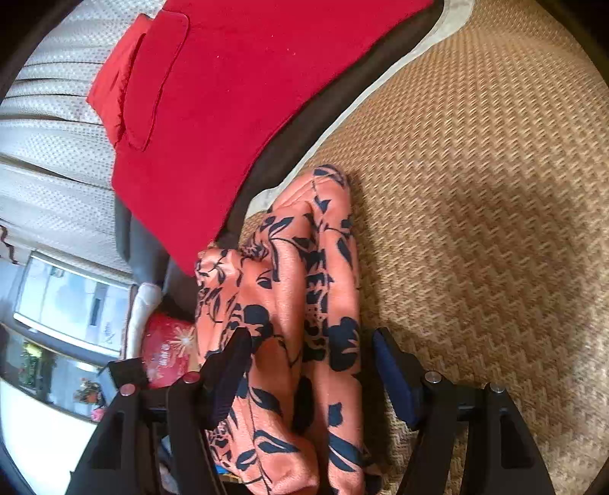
[INFO] shallower of the point at column 177, row 428 and the garment seen at column 297, row 274: The point at column 177, row 428
[INFO] distance from camera to the point at column 199, row 408: 6.5 cm
[INFO] further back: the red patterned cushion seen at column 167, row 342 or the point at column 273, row 137: The red patterned cushion seen at column 167, row 342
